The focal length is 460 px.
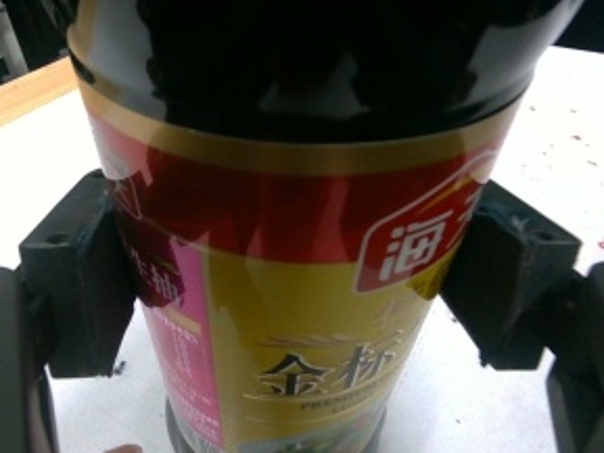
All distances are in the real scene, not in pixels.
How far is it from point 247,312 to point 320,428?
0.040 m

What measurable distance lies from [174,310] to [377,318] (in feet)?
0.118

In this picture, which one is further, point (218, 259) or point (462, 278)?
point (462, 278)

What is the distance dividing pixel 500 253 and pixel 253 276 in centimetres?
4.7

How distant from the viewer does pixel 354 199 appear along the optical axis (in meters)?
0.061

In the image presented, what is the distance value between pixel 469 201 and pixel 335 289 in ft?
0.082

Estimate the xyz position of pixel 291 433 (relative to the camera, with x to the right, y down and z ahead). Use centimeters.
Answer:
(-0.2, 4.4, 9.7)

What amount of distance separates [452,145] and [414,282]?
0.086 feet

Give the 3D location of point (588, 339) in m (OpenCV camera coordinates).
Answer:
(0.044, 0.018, 0.075)

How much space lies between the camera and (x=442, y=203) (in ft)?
0.222

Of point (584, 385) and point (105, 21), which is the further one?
point (584, 385)

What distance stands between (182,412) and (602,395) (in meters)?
0.084

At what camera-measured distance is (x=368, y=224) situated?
0.064 m

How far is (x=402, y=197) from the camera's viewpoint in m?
0.063

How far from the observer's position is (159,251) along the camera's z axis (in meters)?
0.072

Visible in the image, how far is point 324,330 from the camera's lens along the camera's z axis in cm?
7.7

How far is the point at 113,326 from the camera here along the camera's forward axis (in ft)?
0.279

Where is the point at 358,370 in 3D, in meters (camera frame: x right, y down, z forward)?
(0.010, 0.027, 0.087)

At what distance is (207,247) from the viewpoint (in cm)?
6.7

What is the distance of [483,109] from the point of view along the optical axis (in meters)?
0.060
